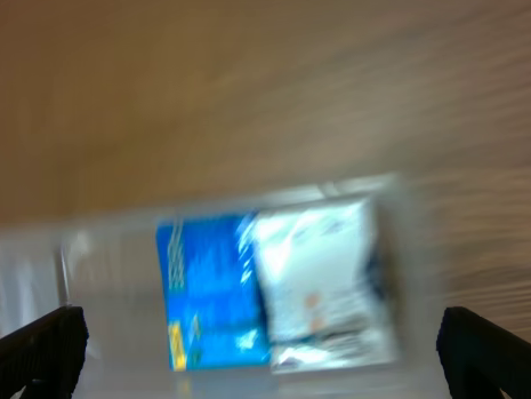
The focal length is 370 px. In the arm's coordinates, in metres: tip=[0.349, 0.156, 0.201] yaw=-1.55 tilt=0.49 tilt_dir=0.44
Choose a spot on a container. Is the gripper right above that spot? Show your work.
Container: pixel (27, 269)
Going straight down, the gripper lands at: (308, 246)
Error right in the picture ≈ -0.276 m
Error up in the picture ≈ -0.038 m
Picture right, in the arm's axes = (cos(yaw), sin(yaw)) = (cos(-1.55), sin(-1.55)) = (0.021, -1.000)
Picture up, in the arm's axes = (-sin(yaw), cos(yaw)) = (1.000, 0.021)
Move = error right × picture right + error up × picture up = -0.276 × (0.021, -1.000) + (-0.038) × (1.000, 0.021) = (-0.044, 0.275) m
Target = tip + move = (0.349, 0.156) + (-0.044, 0.275) = (0.305, 0.431) m
Length of the move = √((-0.044)² + 0.275²) = 0.278 m
Lined up (within 0.02 m)? 0.278 ≥ 0.02, so no
